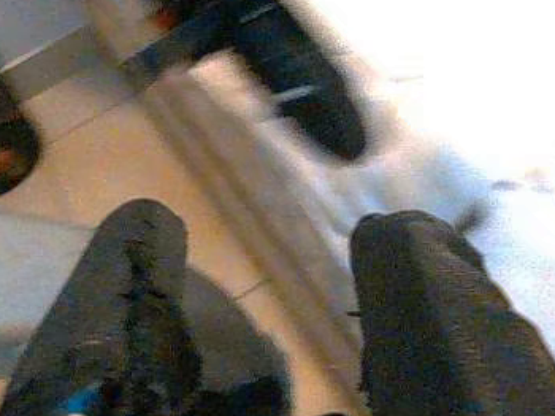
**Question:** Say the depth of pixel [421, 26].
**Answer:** approximately 14.5 in

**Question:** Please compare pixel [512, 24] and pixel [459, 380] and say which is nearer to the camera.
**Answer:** pixel [459, 380]

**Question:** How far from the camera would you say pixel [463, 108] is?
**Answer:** approximately 13.2 in

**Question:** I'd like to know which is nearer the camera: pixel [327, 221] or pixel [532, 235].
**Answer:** pixel [532, 235]

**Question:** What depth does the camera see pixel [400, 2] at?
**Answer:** approximately 15.0 in

